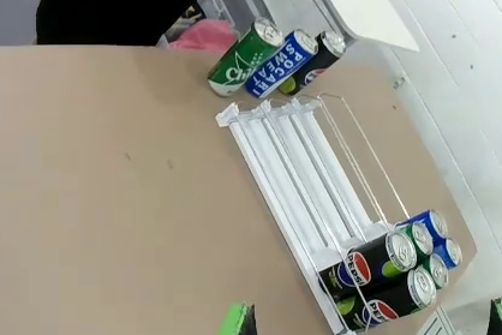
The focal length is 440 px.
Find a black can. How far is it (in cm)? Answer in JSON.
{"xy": [387, 257], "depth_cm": 53.1}
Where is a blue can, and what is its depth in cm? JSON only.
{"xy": [299, 47], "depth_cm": 65.3}
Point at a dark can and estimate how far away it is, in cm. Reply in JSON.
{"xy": [330, 43], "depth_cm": 70.2}
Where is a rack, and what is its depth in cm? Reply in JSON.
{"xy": [315, 203], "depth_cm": 68.8}
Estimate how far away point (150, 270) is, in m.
0.45
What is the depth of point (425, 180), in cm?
105.0
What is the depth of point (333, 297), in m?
0.60
